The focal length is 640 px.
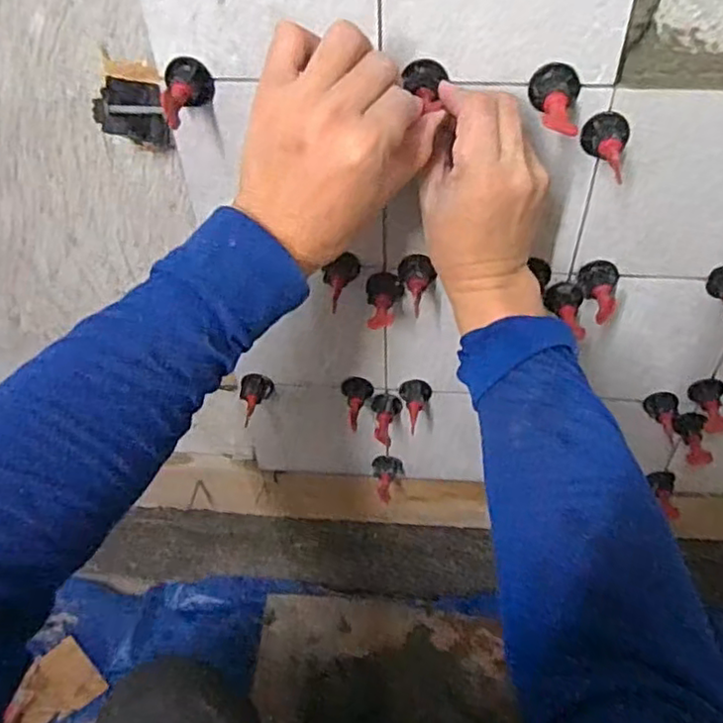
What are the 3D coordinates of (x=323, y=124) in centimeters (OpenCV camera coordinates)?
(-1.9, -12.1, 33.0)

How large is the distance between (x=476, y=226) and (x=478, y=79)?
107 millimetres

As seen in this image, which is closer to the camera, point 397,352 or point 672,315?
point 672,315

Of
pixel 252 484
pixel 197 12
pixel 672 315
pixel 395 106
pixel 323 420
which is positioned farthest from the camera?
pixel 252 484

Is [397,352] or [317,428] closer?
[397,352]

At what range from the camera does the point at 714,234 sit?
1.578ft

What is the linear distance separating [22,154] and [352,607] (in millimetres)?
768

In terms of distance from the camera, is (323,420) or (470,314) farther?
(323,420)

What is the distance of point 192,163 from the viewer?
475 mm

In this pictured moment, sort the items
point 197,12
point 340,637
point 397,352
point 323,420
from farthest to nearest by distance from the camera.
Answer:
point 340,637, point 323,420, point 397,352, point 197,12

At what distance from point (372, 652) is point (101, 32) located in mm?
830

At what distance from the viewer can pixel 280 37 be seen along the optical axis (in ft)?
1.124

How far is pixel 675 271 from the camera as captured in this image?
50.8cm

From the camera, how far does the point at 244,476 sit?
774mm

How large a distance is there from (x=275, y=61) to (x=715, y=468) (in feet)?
2.024

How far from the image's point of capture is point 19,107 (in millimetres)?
490

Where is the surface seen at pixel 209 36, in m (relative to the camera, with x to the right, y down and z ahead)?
(-0.096, -0.207, 0.416)

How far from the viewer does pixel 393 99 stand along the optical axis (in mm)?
349

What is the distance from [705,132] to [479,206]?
184 mm

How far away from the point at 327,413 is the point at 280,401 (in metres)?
0.050

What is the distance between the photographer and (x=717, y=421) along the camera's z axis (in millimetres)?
573

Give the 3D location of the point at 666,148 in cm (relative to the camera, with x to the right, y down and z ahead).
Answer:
(21.0, -14.7, 43.8)

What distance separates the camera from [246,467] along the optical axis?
2.535 ft
